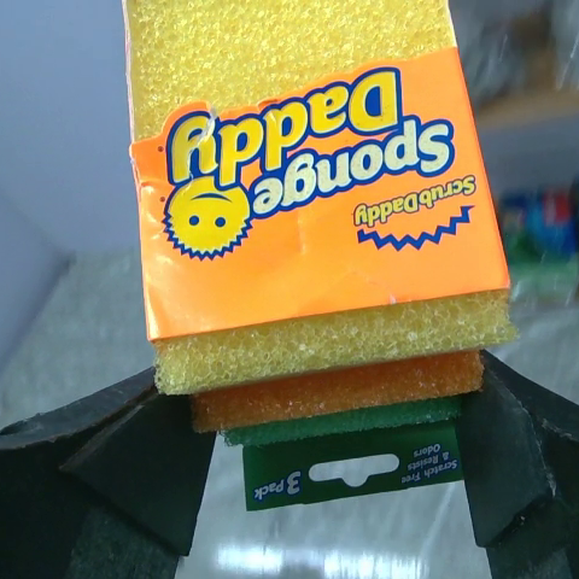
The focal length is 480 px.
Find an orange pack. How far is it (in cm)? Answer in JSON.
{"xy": [337, 196], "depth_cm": 9.6}
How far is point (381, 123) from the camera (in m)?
0.097
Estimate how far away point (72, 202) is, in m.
0.791
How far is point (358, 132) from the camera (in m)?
0.097
